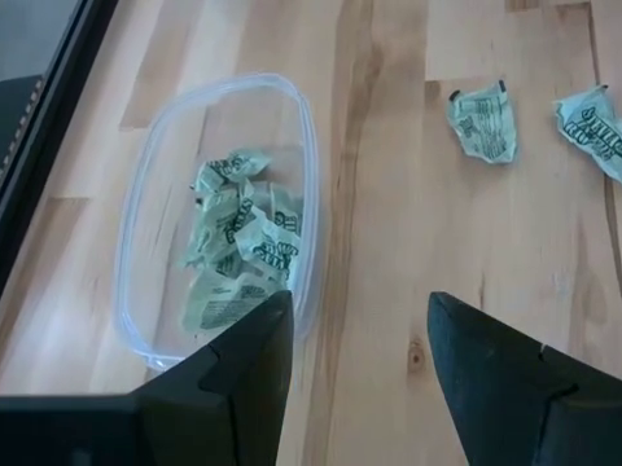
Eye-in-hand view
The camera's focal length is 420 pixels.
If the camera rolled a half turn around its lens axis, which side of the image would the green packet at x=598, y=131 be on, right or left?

Left.

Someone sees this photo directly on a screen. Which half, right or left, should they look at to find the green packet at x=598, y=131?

Right.

